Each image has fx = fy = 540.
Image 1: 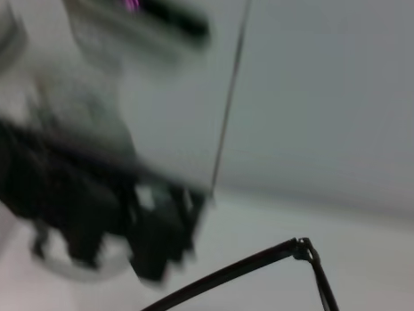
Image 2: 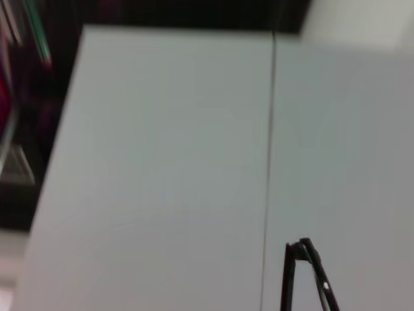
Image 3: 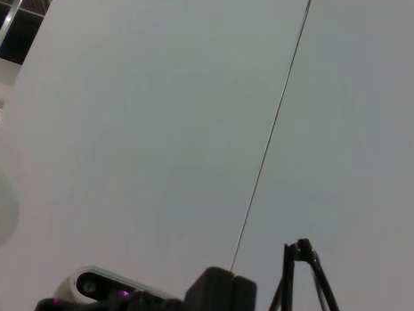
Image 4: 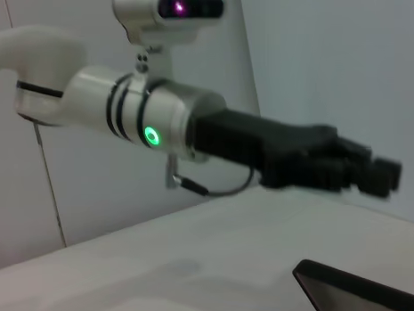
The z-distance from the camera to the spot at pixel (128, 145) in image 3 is 795 mm.
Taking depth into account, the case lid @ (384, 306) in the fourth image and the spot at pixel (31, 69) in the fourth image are 368 mm apart.
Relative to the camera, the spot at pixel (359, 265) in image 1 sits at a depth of 655 mm.
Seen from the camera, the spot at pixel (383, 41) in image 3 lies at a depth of 837 mm.
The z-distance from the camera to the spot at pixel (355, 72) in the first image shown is 704 mm.
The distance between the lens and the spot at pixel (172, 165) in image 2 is 978 mm.
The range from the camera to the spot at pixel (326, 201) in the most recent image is 834 mm.
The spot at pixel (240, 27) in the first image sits 684 mm from the camera.
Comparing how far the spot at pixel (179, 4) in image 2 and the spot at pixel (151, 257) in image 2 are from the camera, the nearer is the spot at pixel (151, 257) in image 2.
